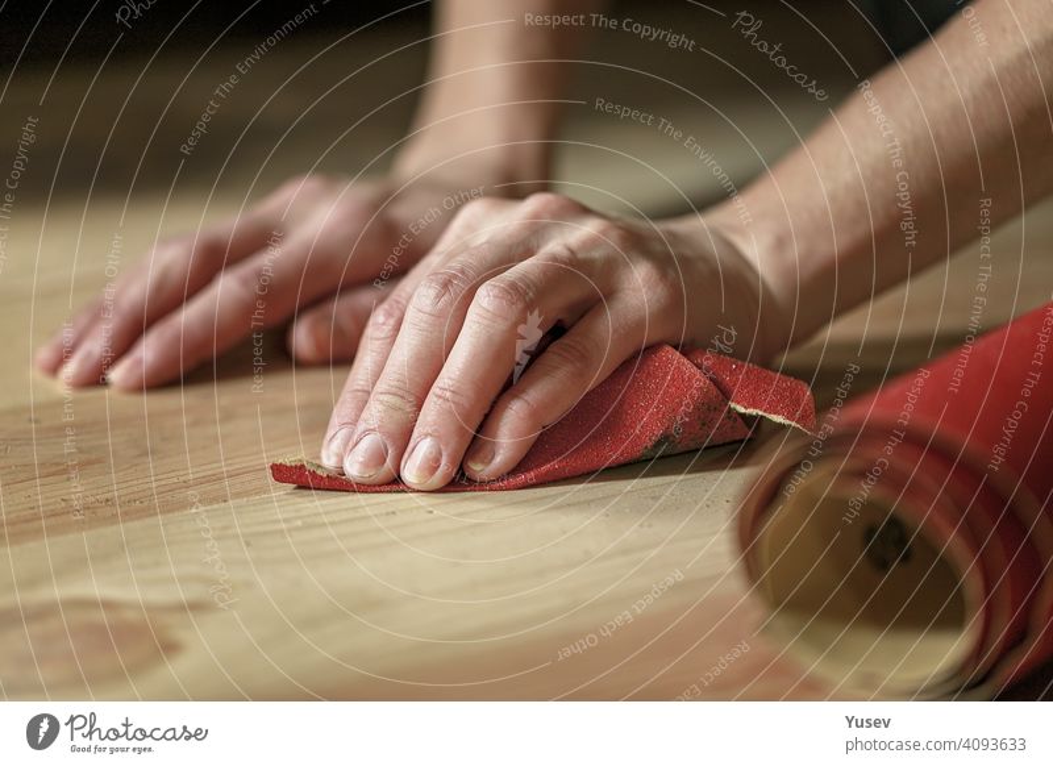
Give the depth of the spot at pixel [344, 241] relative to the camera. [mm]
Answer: Roughly 681 mm from the viewpoint.
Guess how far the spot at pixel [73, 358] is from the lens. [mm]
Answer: 647 mm or so.
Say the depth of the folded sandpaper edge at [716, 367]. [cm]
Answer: Estimated at 57.1 cm.
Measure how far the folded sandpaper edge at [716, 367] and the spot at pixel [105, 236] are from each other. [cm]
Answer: Around 29.3 cm.
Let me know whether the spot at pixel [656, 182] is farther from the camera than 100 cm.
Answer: No.
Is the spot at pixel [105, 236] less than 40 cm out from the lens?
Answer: No.
